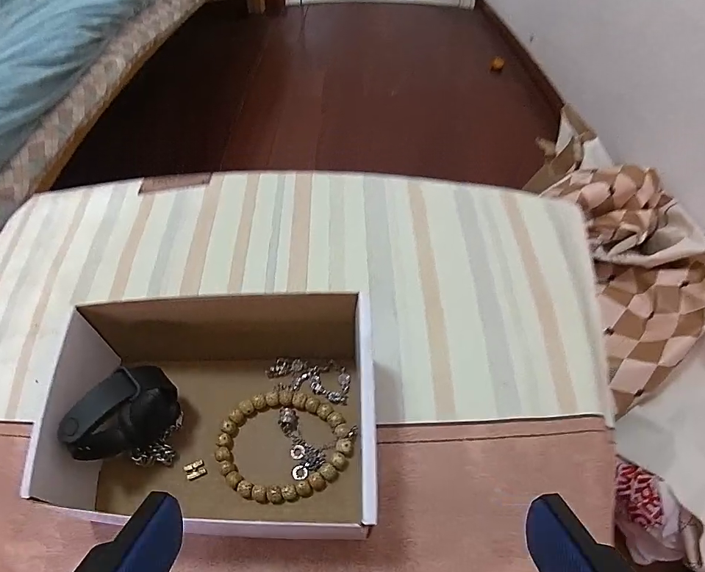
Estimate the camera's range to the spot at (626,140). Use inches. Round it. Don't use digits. thirty-six inches
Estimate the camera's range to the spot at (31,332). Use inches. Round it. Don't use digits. twelve inches
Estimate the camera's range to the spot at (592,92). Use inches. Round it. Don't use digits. forty-two inches
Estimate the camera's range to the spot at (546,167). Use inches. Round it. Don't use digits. thirty-two inches
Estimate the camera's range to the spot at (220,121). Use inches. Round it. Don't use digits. fifty inches
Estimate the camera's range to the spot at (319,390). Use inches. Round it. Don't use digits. eleven inches
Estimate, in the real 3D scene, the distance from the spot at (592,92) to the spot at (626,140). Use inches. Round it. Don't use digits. nine inches
